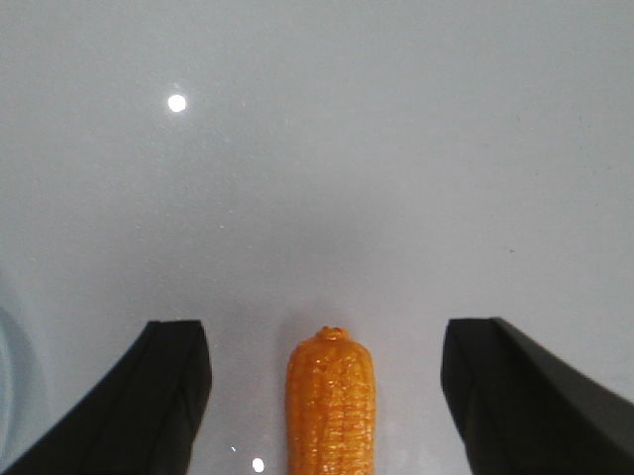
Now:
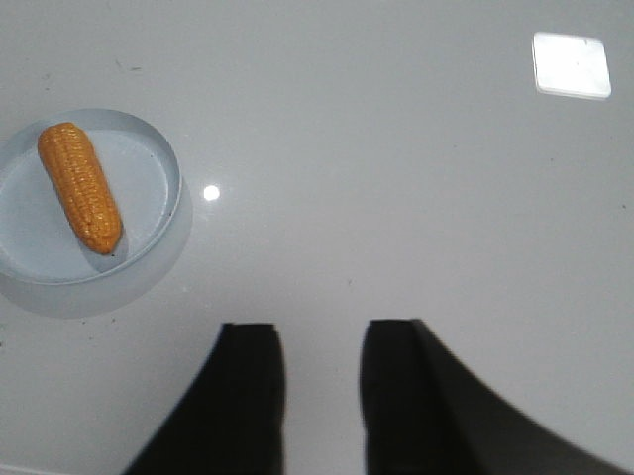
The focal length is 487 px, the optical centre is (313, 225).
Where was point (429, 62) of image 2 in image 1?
[459, 69]
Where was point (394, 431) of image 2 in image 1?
on the gripper
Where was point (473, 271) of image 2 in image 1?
out of view
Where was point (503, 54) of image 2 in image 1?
[586, 44]
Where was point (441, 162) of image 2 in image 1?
[485, 280]
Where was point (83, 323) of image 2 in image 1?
out of view
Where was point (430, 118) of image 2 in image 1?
[464, 187]
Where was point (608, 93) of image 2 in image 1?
out of view
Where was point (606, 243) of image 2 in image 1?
out of view
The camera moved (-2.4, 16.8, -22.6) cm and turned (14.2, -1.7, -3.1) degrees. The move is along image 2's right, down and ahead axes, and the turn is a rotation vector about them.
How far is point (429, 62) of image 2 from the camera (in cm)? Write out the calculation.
In image 1: (459, 69)
Lens distortion: small
With the camera's turn undone = (459, 69) rotated by (-14.2, 1.7, 3.1) degrees = (473, 202)
Parallax in y = 202 - 62 = 140 px
Pixels from centre = 202 - 225 = -23 px
Depth = (focal length * move down - pixels from centre * move ahead) / parallax = (487 * 16.8 - (-23) * (-22.6)) / 140 = (8181.6 - 519.8) / 140 = 7661.8 / 140 = 54.7 cm
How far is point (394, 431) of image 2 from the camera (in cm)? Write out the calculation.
In image 1: it moves with the camera, so can't triangulate
Depth ≈ 8.3 cm
